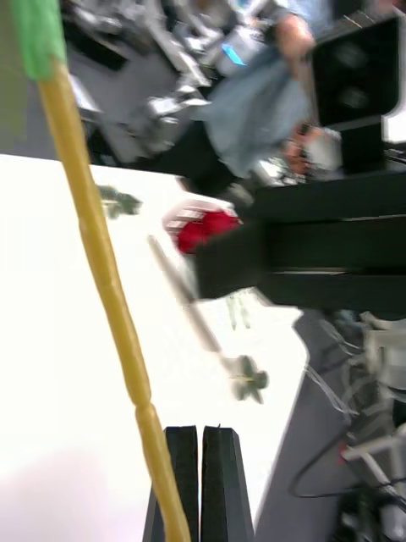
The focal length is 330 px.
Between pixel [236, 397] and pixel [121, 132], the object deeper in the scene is pixel [121, 132].
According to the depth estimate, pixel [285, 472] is 191.8 cm from the camera.
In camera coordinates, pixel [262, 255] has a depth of 15.0 cm.
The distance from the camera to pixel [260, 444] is 63.4 cm.
